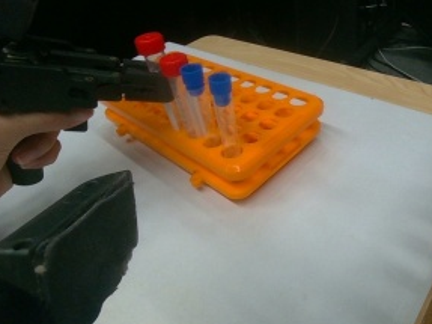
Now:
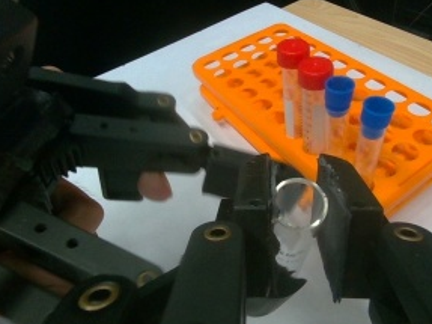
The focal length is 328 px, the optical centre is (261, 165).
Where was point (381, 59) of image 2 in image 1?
[264, 72]
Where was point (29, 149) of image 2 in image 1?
moved
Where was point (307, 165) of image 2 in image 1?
[190, 146]
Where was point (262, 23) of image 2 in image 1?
hidden
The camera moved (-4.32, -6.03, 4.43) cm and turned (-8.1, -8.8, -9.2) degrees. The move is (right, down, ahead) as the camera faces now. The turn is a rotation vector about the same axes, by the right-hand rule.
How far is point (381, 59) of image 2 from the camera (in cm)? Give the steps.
In image 1: (264, 72)
Lens distortion: small
Without the rotation = (264, 72) rotated by (8.1, 8.8, 9.2) degrees = (336, 23)
Parallax in x = 336 - 381 = -45 px
Pixels from centre = 336 - 261 = 75 px
Depth = (focal length × move right - pixels from centre × move ahead) / parallax = (328 × (-4.32) - 75 × 4.43) / (-45) = (-1416.96 - 332.25) / (-45) = -1749.21 / (-45) = 38.9 cm
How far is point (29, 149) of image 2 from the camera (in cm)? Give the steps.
In image 1: it moved, so can't triangulate
Estimated depth ≈ 10.9 cm
